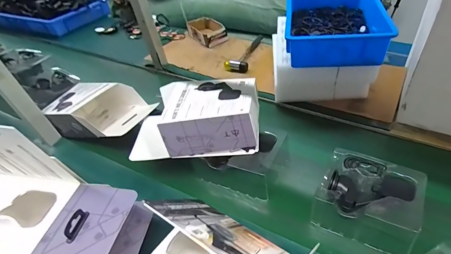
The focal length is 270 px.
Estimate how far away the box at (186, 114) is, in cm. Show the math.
Edge pixels: (129, 155), (259, 147)
Physical size across the view ≈ 30.2 cm
Size in pixels = √((259 − 129)² + (155 − 147)²) = 130 px
Distance from the camera = focal length × physical size / size in pixels = 270 × 30.2 / 130 = 62.7 cm
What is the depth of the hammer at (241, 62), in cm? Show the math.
Edge pixels: (224, 68), (263, 37)
Physical size across the view ≈ 19.4 cm
Size in pixels = √((263 − 224)² + (68 − 37)²) = 50 px
Distance from the camera = focal length × physical size / size in pixels = 270 × 19.4 / 50 = 104.8 cm
